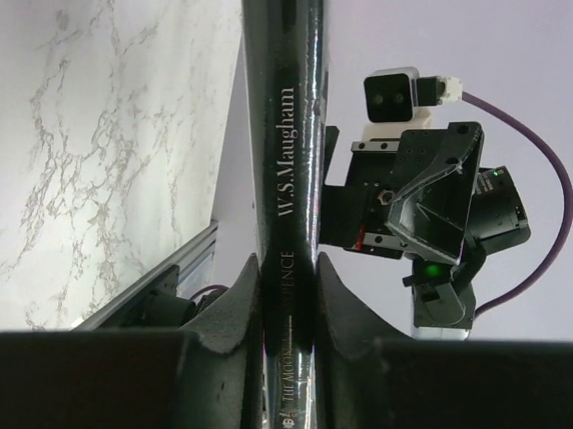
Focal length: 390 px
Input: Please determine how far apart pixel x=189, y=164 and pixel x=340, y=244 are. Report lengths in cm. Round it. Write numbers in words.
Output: thirty-six centimetres
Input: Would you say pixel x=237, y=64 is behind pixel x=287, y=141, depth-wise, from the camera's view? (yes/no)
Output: yes
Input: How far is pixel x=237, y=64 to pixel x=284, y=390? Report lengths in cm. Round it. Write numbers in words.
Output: seventy centimetres
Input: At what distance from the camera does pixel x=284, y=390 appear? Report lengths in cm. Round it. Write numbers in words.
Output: eight centimetres
